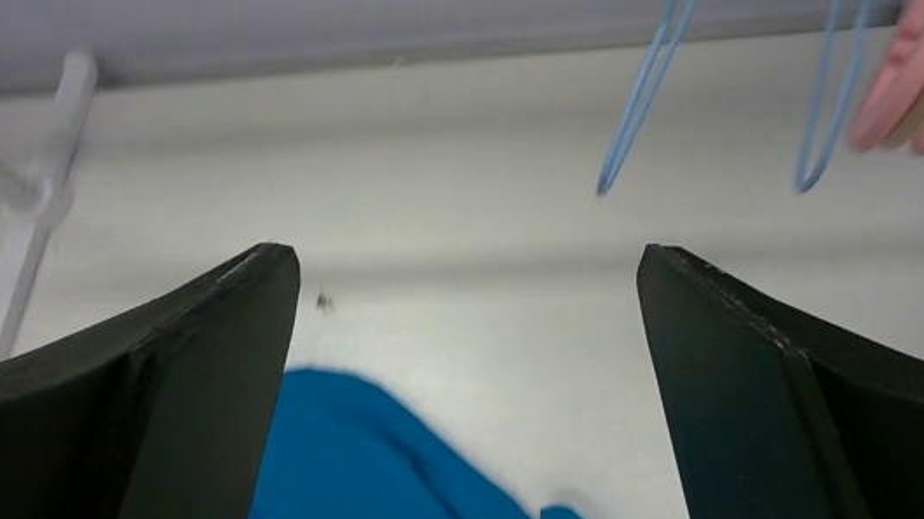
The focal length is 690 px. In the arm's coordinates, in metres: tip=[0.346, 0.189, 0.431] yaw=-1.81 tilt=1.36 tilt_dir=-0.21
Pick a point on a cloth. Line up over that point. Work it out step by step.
Cloth: pixel (363, 498)
Spot straight below the gripper: (547, 462)
Gap right in the image ≈ -0.137 m
Gap up in the image ≈ -0.027 m
Image right, in the arm's axes = (cos(yaw), sin(yaw)) = (cos(-1.81), sin(-1.81)) = (-0.237, -0.972)
Image up, in the arm's axes = (-sin(yaw), cos(yaw)) = (0.972, -0.237)
Move = gap right × image right + gap up × image up = -0.137 × (-0.237, -0.972) + (-0.027) × (0.972, -0.237) = (0.006, 0.140) m
New position = tip + move = (0.346, 0.189) + (0.006, 0.140) = (0.352, 0.329) m
Length of the move = √(0.006² + 0.140²) = 0.140 m
Already lined up (within 0.02 m)? 0.140 ≥ 0.02, so no
